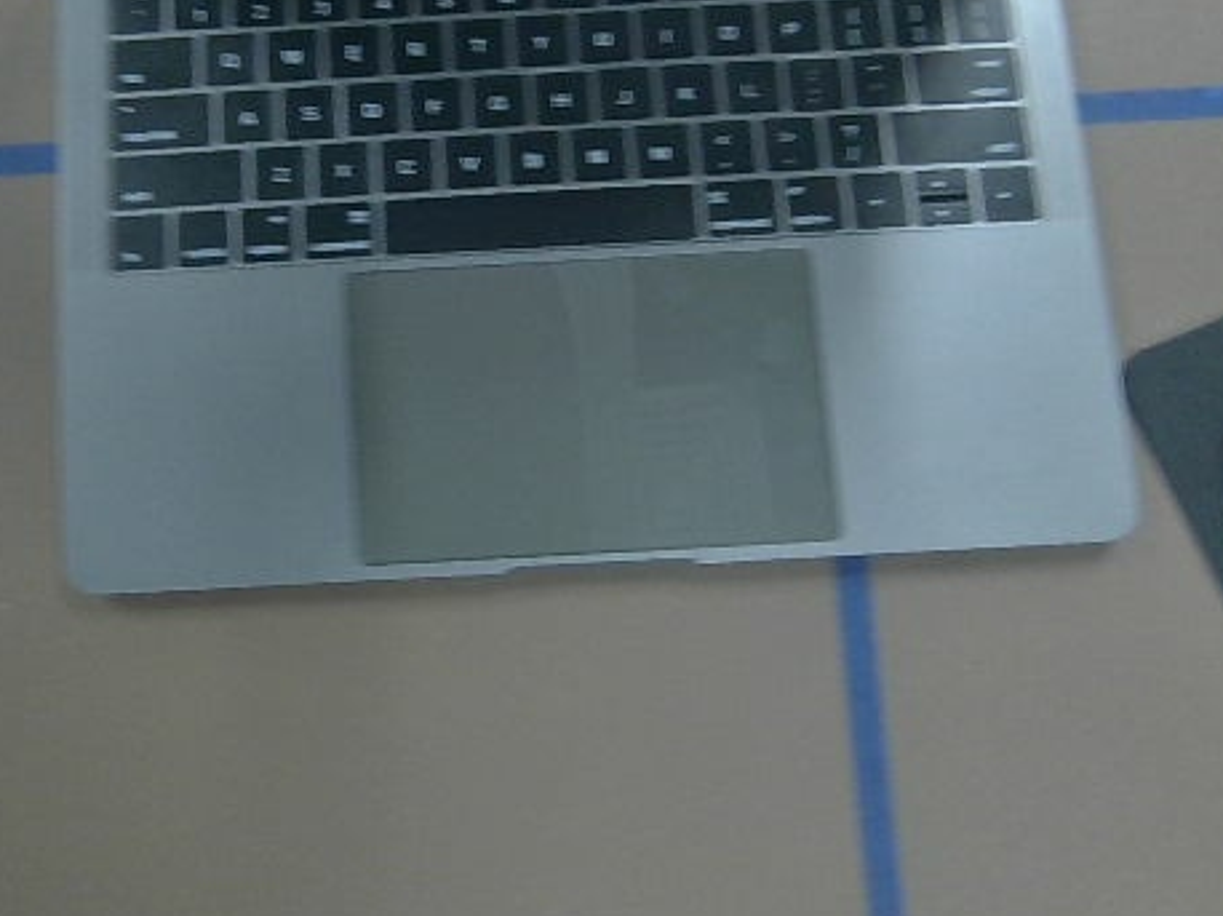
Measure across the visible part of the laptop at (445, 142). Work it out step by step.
True size ≈ 30.7 cm
Edge pixels: (60, 142), (1082, 142)
Apparent size = 1082 − 60 = 1022 px
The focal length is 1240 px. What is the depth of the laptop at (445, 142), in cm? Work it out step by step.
Depth = focal length × true size / apparent size = 1240 × 30.7 / 1022 = 37.2 cm
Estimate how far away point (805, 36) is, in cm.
37.6
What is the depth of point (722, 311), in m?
0.363
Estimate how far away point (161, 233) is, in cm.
37.0
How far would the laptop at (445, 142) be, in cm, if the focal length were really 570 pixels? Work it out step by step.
Depth = focal length × true size / apparent size = 570 × 30.7 / 1022 = 17.1 cm
